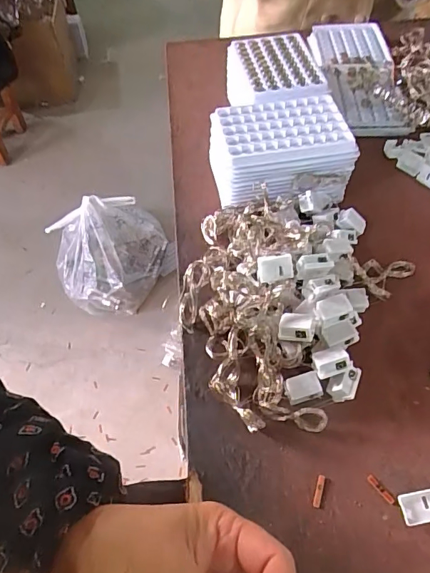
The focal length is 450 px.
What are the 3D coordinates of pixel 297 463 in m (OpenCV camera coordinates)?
(0.060, 0.129, 0.316)

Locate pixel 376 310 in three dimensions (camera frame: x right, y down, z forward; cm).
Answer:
(14.0, 2.1, 38.9)

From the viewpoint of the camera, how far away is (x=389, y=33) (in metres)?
0.704

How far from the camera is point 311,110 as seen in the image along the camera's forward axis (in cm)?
47.7

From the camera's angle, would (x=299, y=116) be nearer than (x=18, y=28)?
Yes

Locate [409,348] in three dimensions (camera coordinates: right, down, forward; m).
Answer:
(0.162, 0.052, 0.371)

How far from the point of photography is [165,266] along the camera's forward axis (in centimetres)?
133.4

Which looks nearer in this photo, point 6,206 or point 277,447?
point 277,447

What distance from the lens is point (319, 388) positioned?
336 millimetres

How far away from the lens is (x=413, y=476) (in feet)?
1.003

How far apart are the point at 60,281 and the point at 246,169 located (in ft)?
3.270

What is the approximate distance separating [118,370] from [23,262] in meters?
0.478

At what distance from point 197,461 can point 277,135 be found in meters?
0.313

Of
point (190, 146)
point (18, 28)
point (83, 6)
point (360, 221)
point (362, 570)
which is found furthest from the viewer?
point (83, 6)

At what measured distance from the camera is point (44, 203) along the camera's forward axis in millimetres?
1448

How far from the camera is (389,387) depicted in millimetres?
348

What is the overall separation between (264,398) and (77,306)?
102.3 cm

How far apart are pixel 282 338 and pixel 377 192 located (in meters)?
0.238

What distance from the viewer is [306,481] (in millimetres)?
307

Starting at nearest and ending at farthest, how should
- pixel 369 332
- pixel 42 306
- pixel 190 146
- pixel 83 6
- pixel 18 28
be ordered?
1. pixel 369 332
2. pixel 190 146
3. pixel 42 306
4. pixel 18 28
5. pixel 83 6

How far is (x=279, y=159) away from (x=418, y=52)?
12.70 inches

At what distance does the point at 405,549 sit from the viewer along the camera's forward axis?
0.915 ft

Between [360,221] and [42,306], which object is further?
[42,306]
